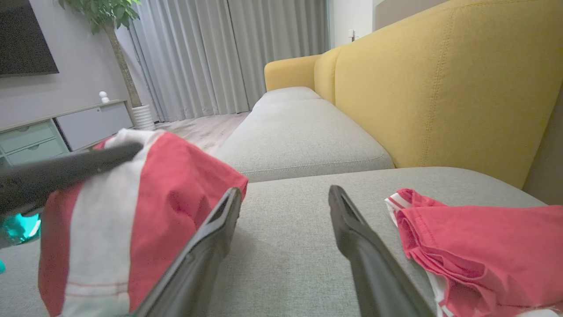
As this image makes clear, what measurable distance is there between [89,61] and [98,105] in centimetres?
78.5

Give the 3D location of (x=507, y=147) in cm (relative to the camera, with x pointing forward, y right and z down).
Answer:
(47.5, 51.8, -6.5)

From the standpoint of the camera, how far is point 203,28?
3112 mm

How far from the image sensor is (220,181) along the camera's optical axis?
19.5 cm

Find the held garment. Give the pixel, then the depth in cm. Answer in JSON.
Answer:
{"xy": [167, 184], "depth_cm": 14.2}

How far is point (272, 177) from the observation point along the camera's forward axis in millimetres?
573

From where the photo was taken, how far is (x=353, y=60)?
0.979 m

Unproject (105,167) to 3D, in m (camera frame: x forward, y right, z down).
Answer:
(0.144, -0.120, -0.006)

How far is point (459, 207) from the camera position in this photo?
222 mm

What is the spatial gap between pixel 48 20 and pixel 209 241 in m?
3.408

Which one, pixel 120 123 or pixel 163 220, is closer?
pixel 163 220

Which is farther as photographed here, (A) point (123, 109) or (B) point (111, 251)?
(A) point (123, 109)

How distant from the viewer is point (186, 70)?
3.356 metres

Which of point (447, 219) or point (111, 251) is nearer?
point (111, 251)

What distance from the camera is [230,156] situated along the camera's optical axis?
0.645 meters

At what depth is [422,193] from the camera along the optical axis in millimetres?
326

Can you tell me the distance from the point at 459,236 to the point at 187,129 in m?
3.181

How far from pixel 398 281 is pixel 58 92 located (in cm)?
319.8
